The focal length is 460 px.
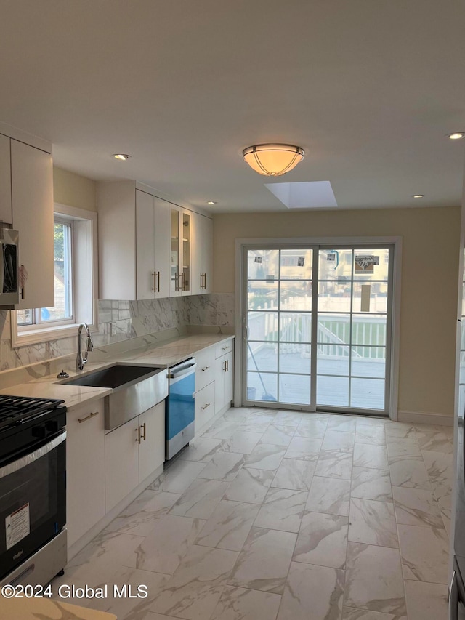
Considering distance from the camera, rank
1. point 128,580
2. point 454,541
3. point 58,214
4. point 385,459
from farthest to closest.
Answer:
1. point 385,459
2. point 58,214
3. point 128,580
4. point 454,541

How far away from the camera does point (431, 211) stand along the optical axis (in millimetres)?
4824

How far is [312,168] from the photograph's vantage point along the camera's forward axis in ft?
10.6

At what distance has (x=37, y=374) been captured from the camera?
3.03 meters

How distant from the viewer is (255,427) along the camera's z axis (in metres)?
4.77

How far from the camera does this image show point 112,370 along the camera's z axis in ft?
12.0

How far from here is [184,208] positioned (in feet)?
15.2

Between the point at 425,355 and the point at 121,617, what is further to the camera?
the point at 425,355

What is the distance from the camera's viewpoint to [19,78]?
5.99 feet

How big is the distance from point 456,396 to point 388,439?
2.63 metres

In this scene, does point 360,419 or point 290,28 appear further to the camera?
point 360,419

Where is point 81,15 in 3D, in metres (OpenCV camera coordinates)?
(-0.46, -0.89, 1.39)

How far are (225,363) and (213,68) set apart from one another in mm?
3798

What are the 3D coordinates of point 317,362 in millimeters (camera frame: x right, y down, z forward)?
(997, 611, 5332)

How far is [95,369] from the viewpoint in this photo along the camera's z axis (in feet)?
11.1

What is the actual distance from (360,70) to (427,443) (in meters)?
3.69

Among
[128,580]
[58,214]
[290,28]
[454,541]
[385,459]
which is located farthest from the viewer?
[385,459]

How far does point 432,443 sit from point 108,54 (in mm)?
4215

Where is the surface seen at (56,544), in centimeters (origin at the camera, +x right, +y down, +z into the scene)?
(-89, 118, 230)

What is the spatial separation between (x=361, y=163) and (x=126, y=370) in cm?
233

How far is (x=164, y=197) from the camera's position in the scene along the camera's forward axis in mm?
4172

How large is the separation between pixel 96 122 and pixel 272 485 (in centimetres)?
273

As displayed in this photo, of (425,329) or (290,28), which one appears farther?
(425,329)
